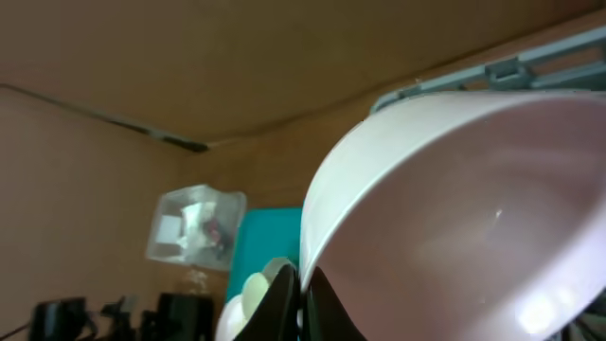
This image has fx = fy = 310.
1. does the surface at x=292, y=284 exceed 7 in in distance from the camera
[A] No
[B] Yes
A
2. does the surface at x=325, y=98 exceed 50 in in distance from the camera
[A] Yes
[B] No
B
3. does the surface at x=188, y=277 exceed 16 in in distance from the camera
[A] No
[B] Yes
B
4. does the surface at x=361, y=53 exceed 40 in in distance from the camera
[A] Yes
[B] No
B
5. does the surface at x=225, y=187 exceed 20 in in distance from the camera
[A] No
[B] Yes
B
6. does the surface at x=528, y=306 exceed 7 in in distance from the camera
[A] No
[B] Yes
A
